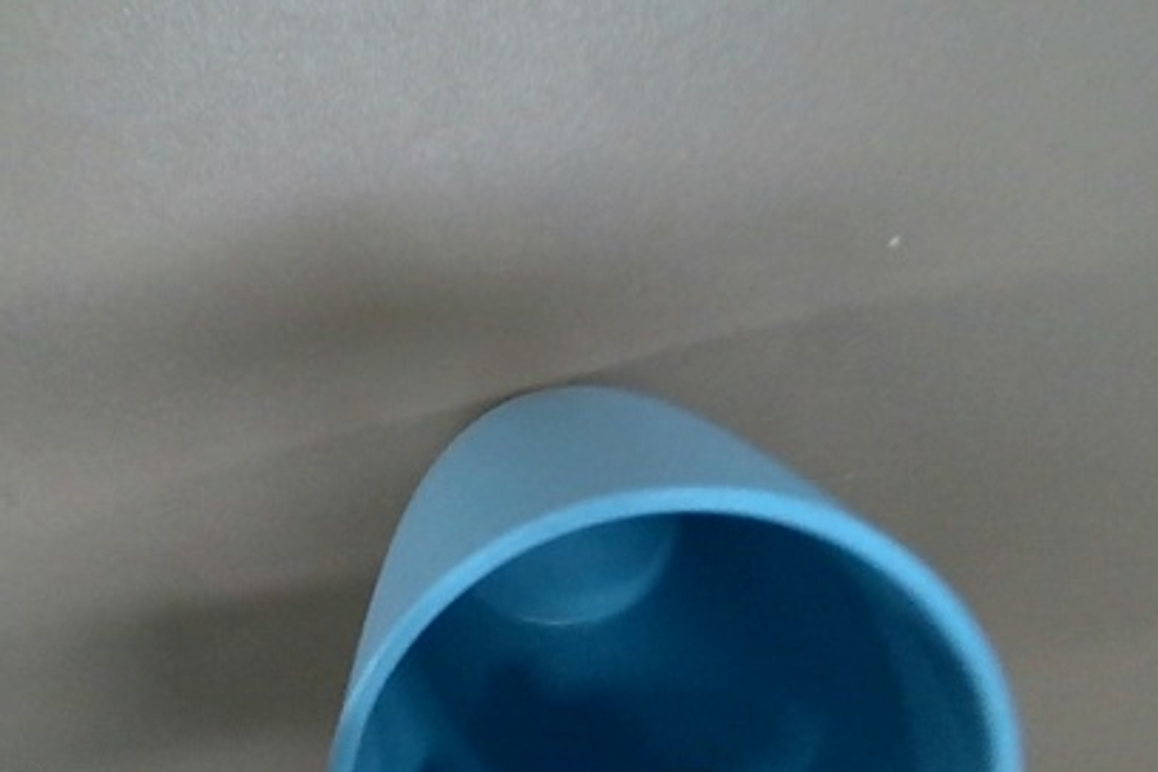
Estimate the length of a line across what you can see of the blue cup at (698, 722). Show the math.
Real size ~ 8.4 cm
Edge pixels: (342, 722), (1014, 722)
Size in pixels = 1014 - 342 = 672 px
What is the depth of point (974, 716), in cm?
14.0
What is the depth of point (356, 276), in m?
0.211
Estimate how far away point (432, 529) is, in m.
0.159
